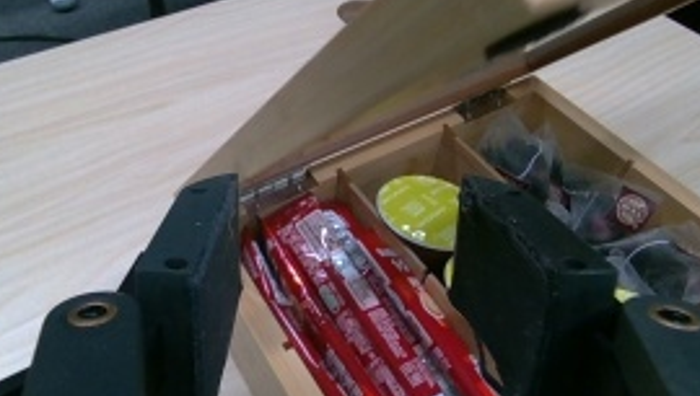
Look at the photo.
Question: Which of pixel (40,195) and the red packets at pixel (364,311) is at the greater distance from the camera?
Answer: Pixel (40,195), it's more distant.

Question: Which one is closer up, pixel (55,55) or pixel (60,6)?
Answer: Looks like pixel (55,55).

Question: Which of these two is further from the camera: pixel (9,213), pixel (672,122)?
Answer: Pixel (672,122) sits farther back.

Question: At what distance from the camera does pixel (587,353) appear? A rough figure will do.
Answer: Around 8 cm.

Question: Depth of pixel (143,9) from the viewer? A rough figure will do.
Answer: Roughly 161 cm.

